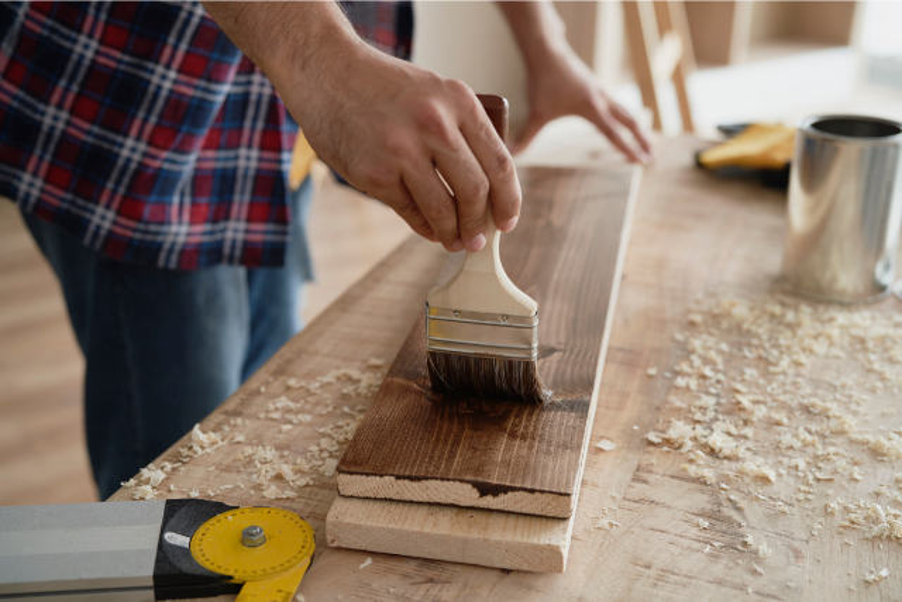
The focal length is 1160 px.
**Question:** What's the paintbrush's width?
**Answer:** 69 millimetres.

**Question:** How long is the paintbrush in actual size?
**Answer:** 190 millimetres.

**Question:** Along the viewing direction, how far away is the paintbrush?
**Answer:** 729 millimetres.

